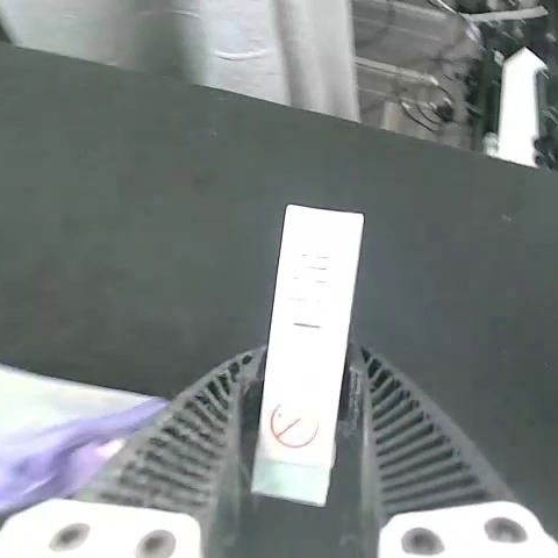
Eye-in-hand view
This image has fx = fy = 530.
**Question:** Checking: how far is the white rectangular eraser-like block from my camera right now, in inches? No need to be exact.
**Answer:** 5

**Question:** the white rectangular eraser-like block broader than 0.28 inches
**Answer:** Yes.

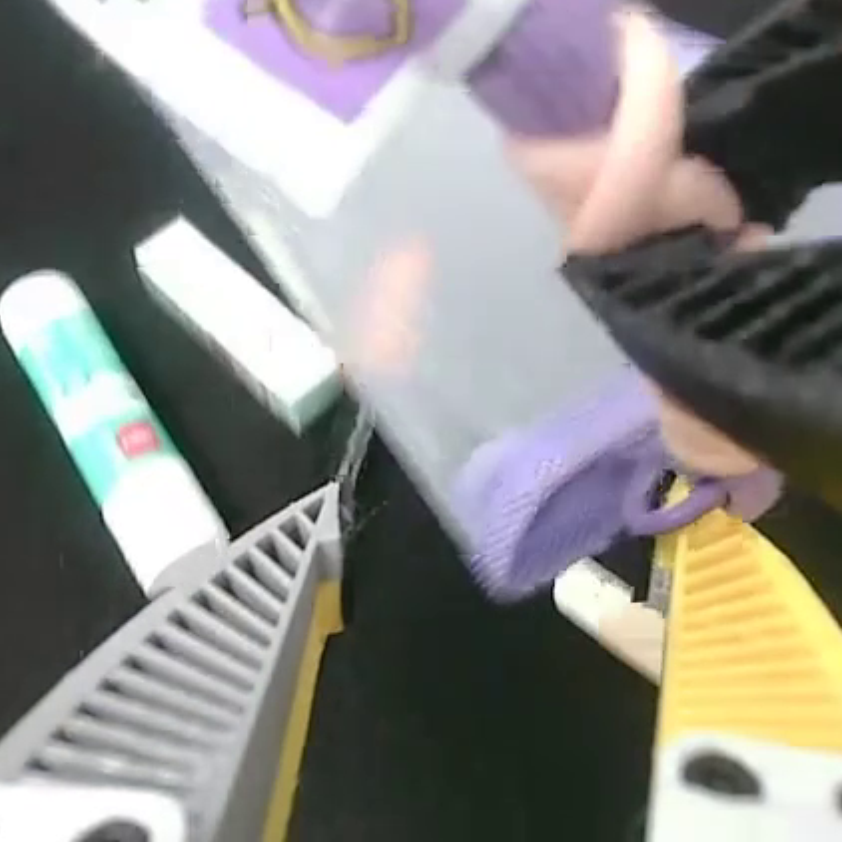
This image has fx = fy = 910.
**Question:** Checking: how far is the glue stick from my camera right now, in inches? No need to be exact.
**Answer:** 8

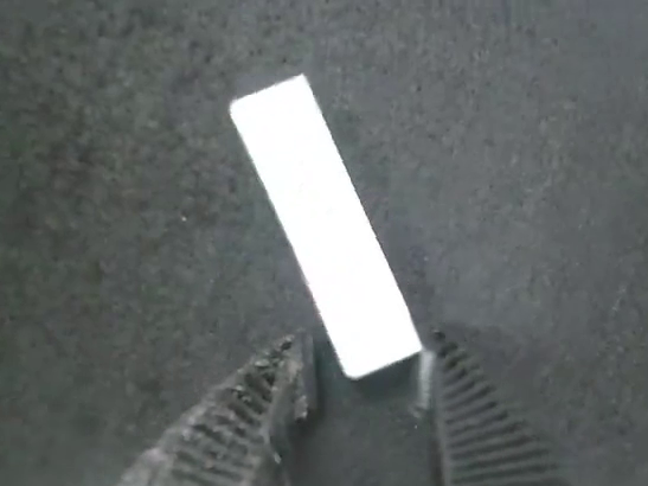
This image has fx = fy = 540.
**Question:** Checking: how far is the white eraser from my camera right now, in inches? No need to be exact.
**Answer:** 5

